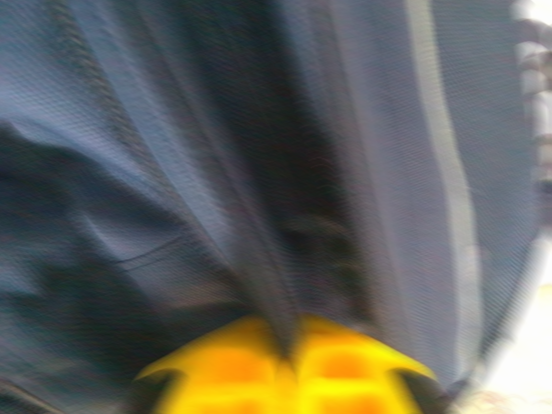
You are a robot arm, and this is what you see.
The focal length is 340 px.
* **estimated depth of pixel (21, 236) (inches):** 2.8
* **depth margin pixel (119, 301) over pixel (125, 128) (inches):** 0.8
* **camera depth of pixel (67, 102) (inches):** 2.4
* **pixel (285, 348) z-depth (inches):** 2.8
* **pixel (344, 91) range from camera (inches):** 2.6
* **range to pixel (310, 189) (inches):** 3.3
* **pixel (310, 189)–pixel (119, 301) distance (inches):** 2.1
